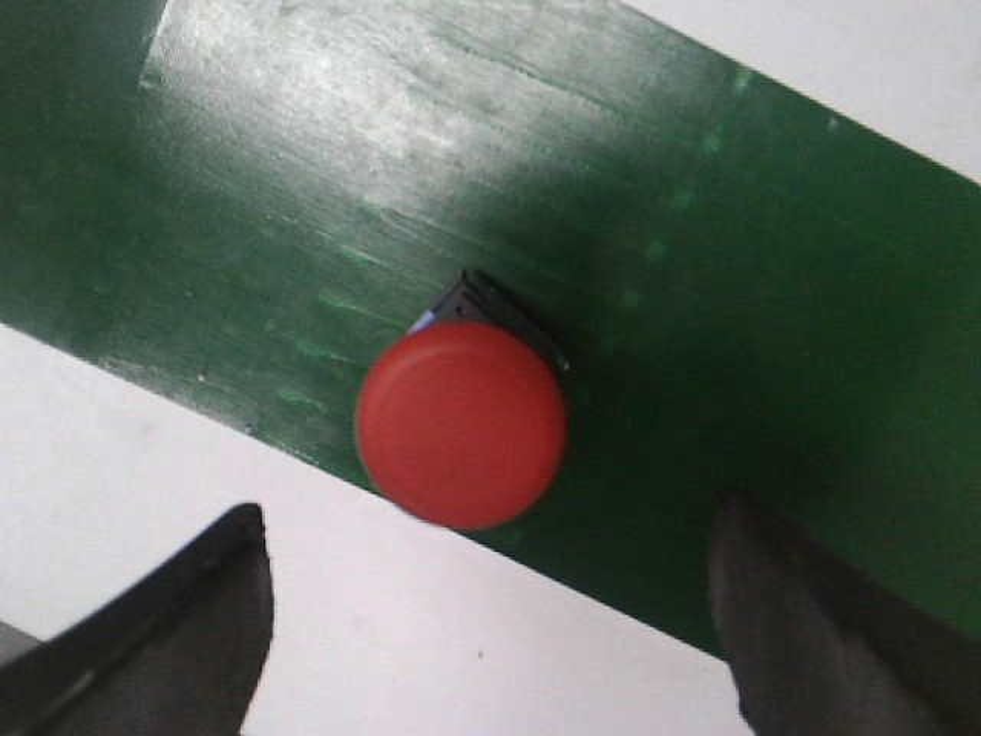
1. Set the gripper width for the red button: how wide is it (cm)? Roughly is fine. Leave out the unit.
4
